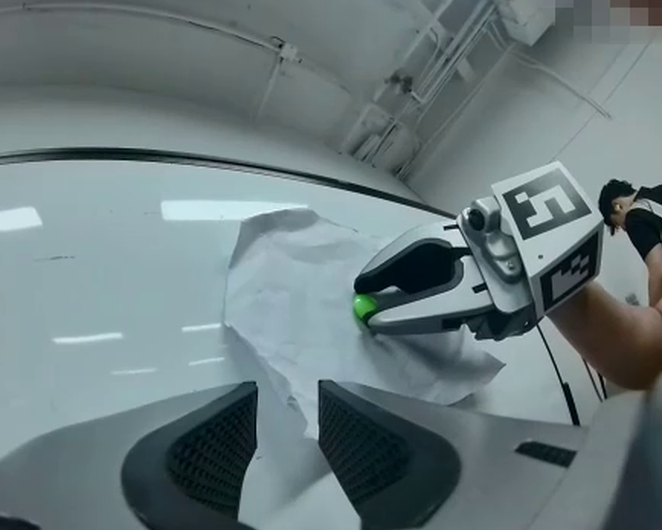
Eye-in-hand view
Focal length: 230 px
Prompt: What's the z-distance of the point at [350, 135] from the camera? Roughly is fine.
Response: 1824 millimeters

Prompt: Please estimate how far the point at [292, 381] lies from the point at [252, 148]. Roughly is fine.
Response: 1348 millimeters

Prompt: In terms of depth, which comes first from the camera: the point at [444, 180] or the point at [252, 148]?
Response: the point at [252, 148]

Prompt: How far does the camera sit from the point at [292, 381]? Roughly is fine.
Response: 142 millimeters

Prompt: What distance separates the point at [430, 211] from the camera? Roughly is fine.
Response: 528 millimeters

